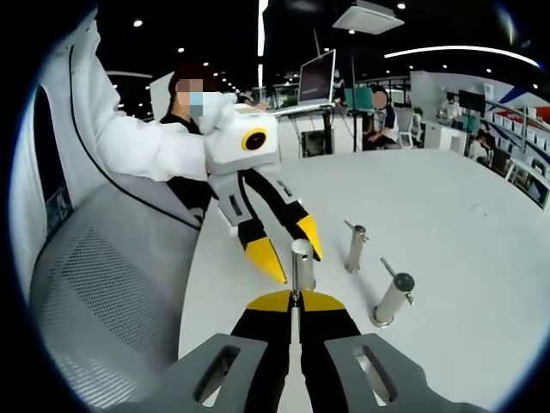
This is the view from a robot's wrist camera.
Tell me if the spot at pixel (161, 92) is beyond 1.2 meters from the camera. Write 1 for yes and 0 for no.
1

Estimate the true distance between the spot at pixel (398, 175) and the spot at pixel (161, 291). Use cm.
That's roughly 56 centimeters.

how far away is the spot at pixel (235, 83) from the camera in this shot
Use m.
It's roughly 3.81 meters from the lens.

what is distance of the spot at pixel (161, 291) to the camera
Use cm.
I'd estimate 20 centimeters.

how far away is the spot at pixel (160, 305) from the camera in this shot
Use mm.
The depth is 177 millimeters.

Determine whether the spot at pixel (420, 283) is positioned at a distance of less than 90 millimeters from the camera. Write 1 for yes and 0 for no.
0

